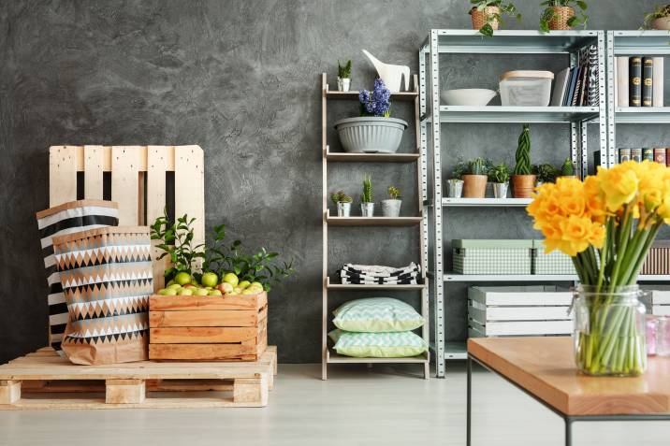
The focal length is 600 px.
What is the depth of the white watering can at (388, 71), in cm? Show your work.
Edges: (365, 49), (396, 93)
Actual size ≈ 34.3 cm
Apparent size = √((396 - 365)² + (93 - 49)²) = 54 px
Depth = focal length · actual size / apparent size = 600 · 34.3 / 54 = 381.1 cm
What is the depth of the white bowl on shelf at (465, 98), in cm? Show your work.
Edges: (440, 96), (495, 96)
Actual size ≈ 34.2 cm
Apparent size = 495 - 440 = 55 px
Depth = focal length · actual size / apparent size = 600 · 34.2 / 55 = 373.1 cm
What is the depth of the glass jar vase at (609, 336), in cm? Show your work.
Edges: (618, 288), (618, 376)
Actual size ≈ 18.1 cm
Apparent size = 376 - 288 = 88 px
Depth = focal length · actual size / apparent size = 600 · 18.1 / 88 = 123.4 cm
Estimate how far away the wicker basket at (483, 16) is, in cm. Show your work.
Edges: (470, 19), (498, 19)
Actual size ≈ 17.1 cm
Apparent size = 498 - 470 = 28 px
Depth = focal length · actual size / apparent size = 600 · 17.1 / 28 = 366.4 cm
